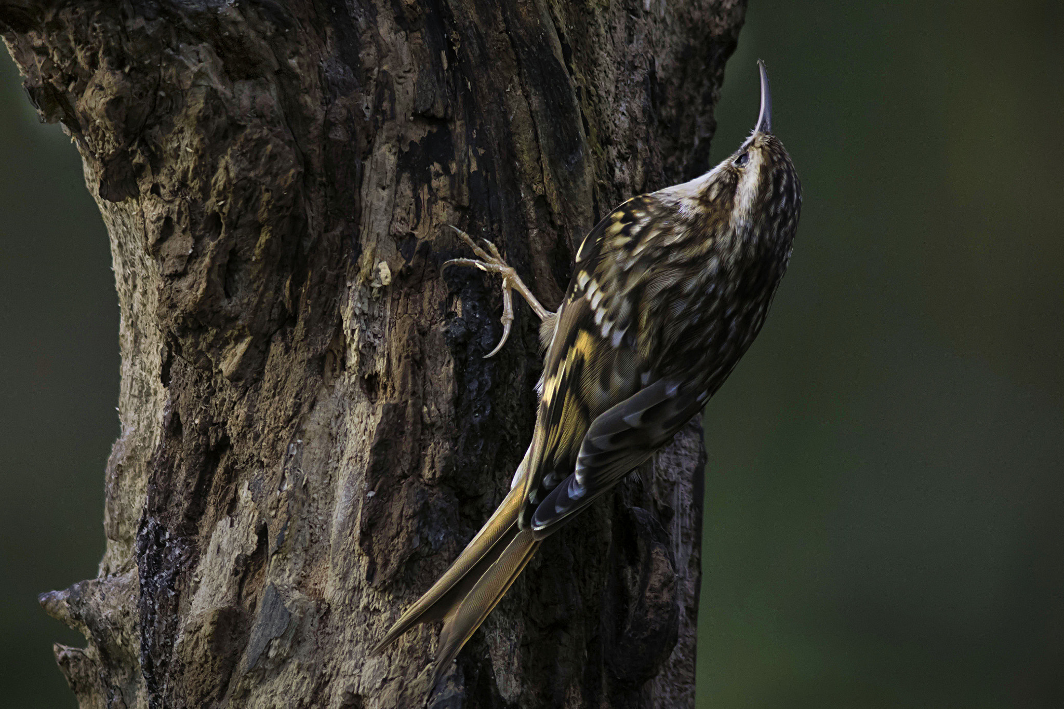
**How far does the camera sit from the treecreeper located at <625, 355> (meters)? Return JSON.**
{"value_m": 0.178}

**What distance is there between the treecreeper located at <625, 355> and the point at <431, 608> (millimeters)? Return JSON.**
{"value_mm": 57}

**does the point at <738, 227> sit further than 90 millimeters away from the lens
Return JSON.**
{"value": true}

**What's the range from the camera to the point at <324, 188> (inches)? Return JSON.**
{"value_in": 6.6}

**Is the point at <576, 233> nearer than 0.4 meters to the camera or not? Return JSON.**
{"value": true}

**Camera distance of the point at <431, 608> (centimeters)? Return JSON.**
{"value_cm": 15.5}

